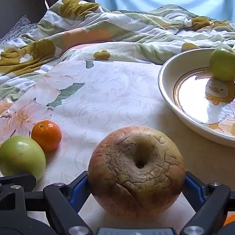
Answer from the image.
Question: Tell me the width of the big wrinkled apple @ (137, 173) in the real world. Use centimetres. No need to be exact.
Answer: 6 cm

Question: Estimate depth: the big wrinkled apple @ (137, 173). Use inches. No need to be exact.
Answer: 4 in

